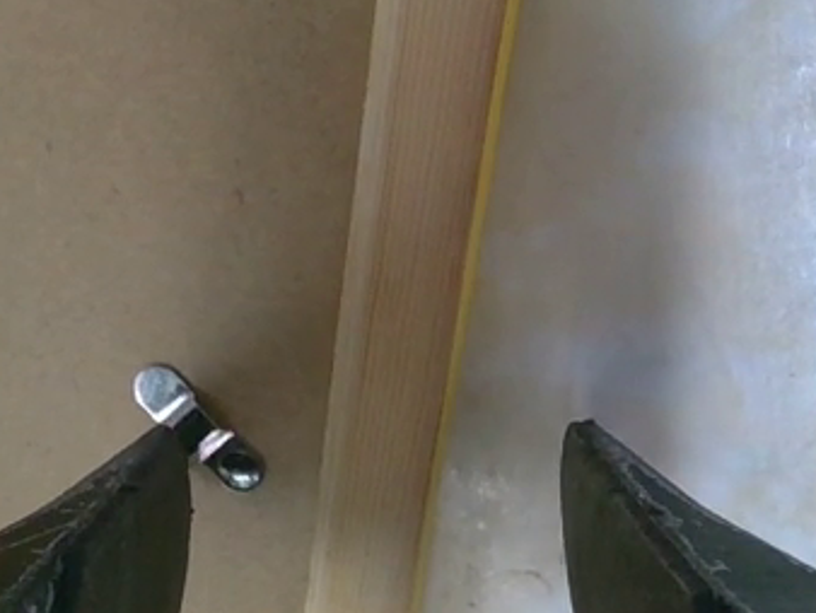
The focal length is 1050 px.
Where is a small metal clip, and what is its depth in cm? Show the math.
Position in the image: (165, 392)
Edges: (142, 372), (257, 486)
Span in the image = √((257 - 142)² + (486 - 372)²) = 162 px
True span ≈ 2.5 cm
Depth = focal length × true span / span in the image = 1050 × 2.5 / 162 = 16.2 cm
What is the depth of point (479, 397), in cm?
15.3
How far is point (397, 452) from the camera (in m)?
0.156
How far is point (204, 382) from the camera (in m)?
0.157
